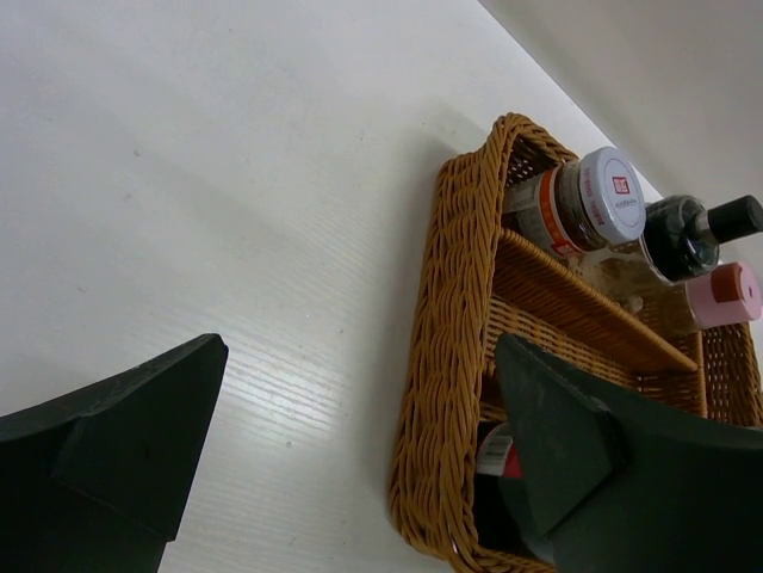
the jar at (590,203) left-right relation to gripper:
right
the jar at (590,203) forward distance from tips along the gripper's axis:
13.4 cm
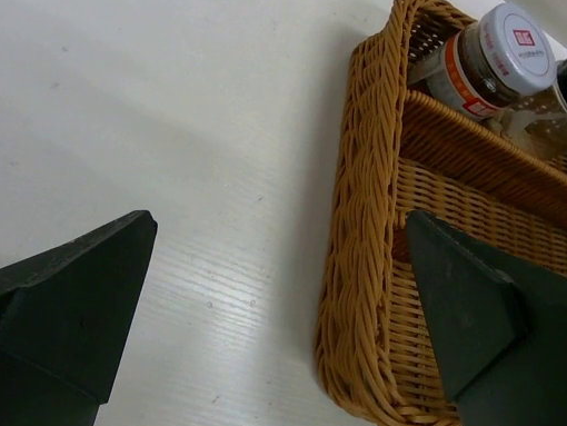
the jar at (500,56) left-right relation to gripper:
right
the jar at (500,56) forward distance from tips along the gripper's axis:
13.7 cm
